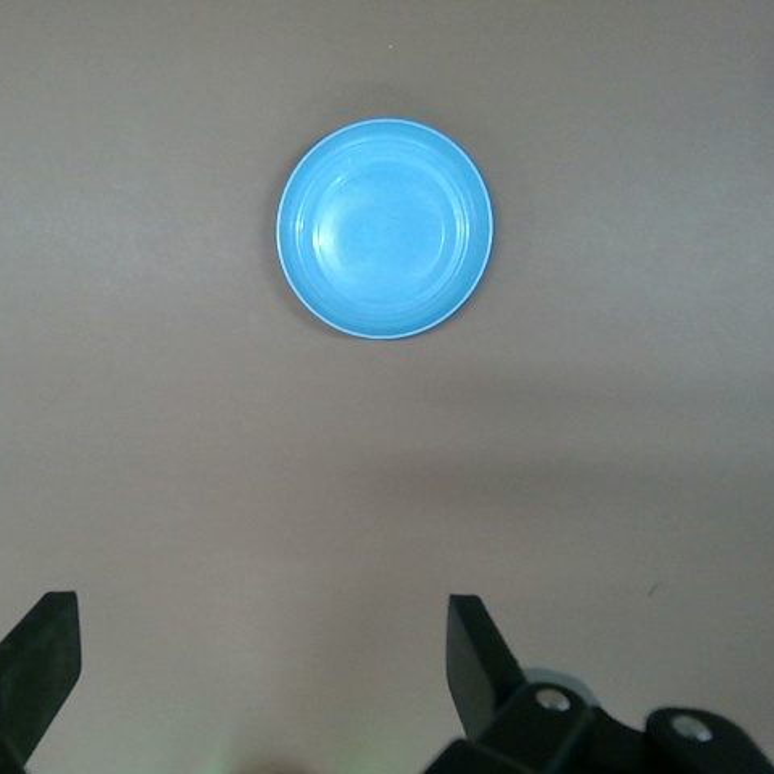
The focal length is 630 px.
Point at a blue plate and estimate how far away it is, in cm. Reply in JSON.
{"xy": [384, 229], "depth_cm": 59.8}
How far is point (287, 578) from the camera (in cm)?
66.0
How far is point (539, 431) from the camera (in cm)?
62.5
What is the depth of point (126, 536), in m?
0.660
